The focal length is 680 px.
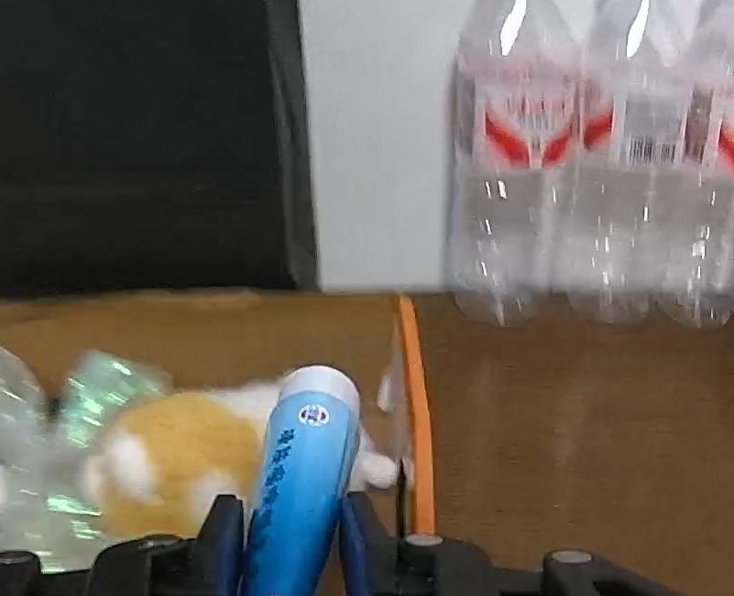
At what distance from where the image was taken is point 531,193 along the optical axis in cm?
37.3

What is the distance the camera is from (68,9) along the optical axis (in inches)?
9.87

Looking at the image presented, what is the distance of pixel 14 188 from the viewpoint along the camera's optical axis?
298mm

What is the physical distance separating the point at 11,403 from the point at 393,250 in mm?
257

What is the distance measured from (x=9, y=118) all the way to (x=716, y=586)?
37.8cm

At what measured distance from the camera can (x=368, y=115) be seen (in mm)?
397

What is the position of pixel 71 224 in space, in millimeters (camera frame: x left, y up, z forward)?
(142, 37, 308)

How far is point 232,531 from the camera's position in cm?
11.2

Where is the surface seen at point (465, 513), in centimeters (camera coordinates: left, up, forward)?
(-4.4, -9.3, 28.7)

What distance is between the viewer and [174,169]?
291mm

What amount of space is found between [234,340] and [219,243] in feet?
0.15

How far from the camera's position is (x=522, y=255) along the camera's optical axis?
1.368 ft

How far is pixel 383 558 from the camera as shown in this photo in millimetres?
102

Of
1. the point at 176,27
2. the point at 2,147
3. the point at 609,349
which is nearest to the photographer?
the point at 176,27

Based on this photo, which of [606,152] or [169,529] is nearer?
[169,529]

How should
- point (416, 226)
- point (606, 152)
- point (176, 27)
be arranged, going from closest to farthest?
point (176, 27) < point (606, 152) < point (416, 226)

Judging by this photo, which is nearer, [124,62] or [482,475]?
[124,62]

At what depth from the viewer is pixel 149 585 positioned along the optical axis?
0.08 meters

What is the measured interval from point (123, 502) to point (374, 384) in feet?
0.50

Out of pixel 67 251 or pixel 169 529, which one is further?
pixel 67 251

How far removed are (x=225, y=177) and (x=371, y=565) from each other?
0.732 ft

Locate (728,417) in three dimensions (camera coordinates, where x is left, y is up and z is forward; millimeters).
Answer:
(-201, -62, 334)

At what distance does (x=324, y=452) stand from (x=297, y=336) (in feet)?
0.59
